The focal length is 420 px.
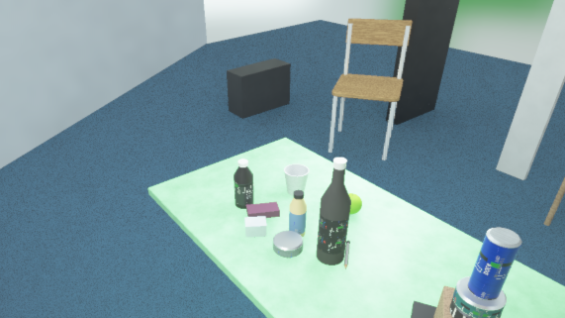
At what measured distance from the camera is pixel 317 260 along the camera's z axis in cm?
115.3

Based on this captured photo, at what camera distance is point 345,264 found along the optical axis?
1129mm

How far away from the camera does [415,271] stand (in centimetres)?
112.6

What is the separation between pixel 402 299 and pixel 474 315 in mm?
253

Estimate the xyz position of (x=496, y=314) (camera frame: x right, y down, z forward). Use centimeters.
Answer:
(38.6, 28.5, 79.6)

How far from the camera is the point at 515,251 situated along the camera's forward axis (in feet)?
2.432

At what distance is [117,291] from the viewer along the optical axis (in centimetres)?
192.0

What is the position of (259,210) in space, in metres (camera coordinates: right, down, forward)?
(-0.075, 0.161, 1.305)

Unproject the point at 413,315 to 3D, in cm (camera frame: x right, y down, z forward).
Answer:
(29.3, 35.7, 97.2)

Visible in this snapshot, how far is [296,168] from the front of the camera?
1445 millimetres

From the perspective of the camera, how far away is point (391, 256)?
1177 mm

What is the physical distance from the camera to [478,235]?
7.803ft

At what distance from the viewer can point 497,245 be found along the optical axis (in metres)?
0.742
